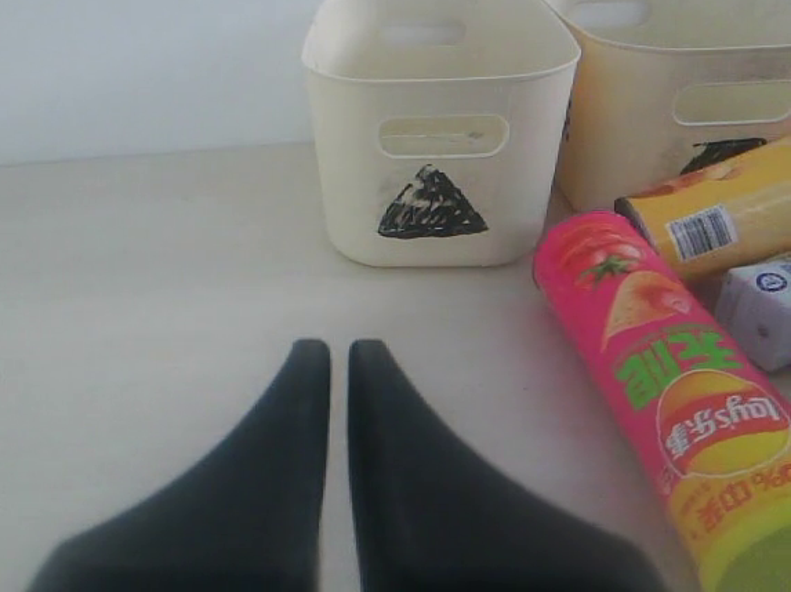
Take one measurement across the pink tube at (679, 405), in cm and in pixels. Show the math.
Real span: about 6.0 cm
Edge pixels: (626, 434), (751, 366)
Span in pixels = sqrt((751 - 626)^2 + (434 - 366)^2) = 142 px
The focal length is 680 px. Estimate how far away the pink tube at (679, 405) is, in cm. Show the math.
Depth = focal length * real span / span in pixels = 680 * 6.0 / 142 = 28.7 cm
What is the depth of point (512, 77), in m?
0.380
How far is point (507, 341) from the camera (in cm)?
41.2
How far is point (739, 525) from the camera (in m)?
0.246
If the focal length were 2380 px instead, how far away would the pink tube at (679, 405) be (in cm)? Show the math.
Depth = focal length * real span / span in pixels = 2380 * 6.0 / 142 = 100.6 cm
